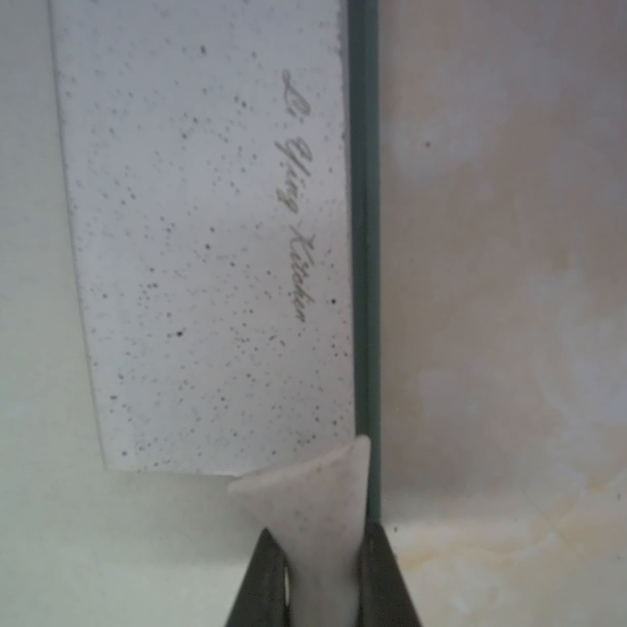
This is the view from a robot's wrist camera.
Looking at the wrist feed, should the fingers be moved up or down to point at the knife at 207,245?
In the picture, up.
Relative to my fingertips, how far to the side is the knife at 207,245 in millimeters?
About 28 millimeters left, I think.
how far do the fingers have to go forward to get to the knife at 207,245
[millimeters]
Roughly 16 millimeters ahead of the tips.
